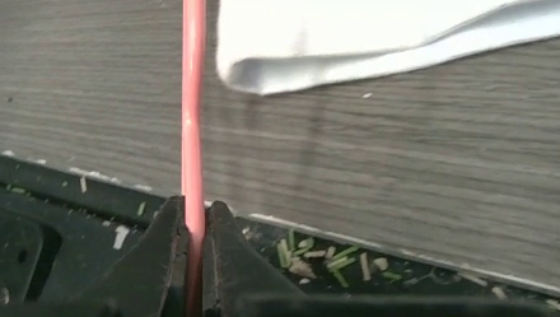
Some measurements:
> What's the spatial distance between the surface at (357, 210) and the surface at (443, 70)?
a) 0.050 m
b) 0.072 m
a
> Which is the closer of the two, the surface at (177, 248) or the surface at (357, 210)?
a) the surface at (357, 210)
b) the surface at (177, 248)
b
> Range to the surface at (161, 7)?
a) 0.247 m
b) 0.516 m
a
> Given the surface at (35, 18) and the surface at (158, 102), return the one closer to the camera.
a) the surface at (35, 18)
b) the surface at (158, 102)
b
